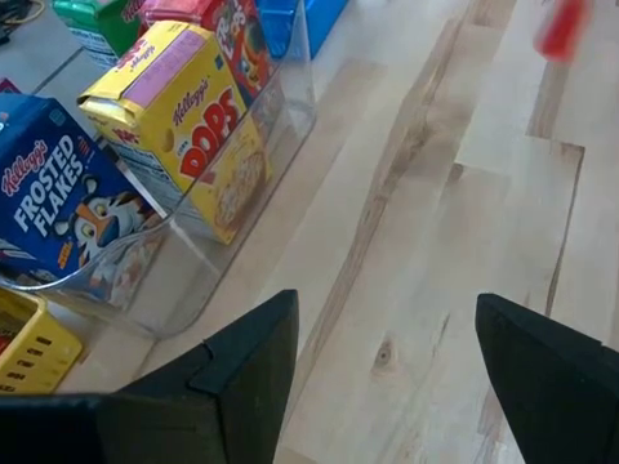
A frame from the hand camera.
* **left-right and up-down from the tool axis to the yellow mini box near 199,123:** 9.7 cm left; 3.5 cm up
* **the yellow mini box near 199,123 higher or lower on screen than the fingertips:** higher
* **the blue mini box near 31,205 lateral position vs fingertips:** 17.2 cm left
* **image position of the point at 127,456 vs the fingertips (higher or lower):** lower
